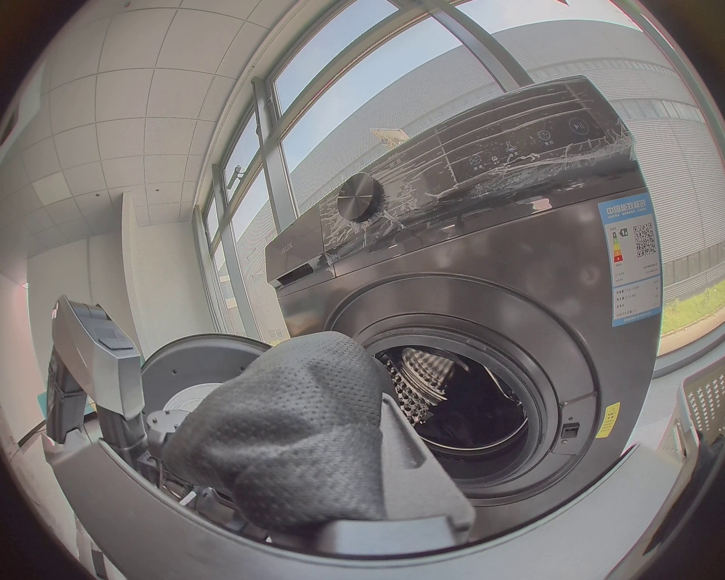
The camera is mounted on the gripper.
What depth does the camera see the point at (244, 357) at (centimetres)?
Approximately 29.0 cm.
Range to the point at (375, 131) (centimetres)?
84.0 cm from the camera.
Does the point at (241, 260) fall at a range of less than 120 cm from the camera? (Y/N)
N
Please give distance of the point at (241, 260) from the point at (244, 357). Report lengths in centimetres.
Best guess: 235.0 cm.
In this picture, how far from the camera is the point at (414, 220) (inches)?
Maybe 7.4 in.
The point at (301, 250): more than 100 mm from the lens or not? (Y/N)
Y
